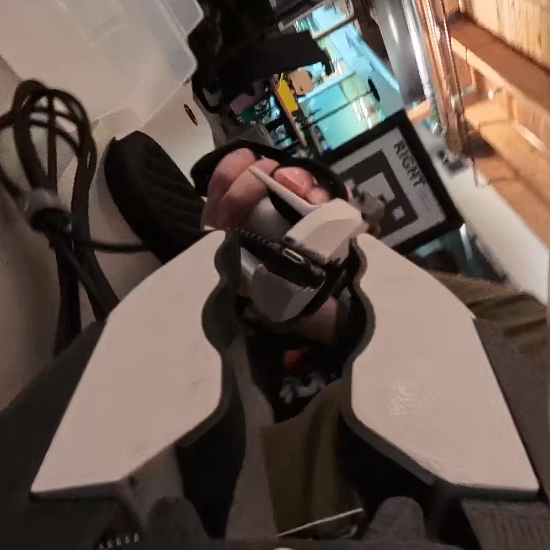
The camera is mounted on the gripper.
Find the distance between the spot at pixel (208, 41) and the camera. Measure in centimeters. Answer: Its depth is about 194.2 centimetres.
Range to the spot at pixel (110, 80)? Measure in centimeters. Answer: It's roughly 28.5 centimetres from the lens.
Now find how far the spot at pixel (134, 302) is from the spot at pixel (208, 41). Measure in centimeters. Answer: My estimate is 212.8 centimetres.
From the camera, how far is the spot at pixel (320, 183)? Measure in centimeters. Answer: Close to 22.6 centimetres.
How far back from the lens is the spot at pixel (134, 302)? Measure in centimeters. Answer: About 10.0 centimetres.
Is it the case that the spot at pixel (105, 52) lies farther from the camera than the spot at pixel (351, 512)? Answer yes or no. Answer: no
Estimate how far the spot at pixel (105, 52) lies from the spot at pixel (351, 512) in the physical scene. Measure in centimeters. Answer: Approximately 34.7 centimetres.
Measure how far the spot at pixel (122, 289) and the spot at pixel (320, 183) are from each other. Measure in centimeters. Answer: Roughly 14.3 centimetres.
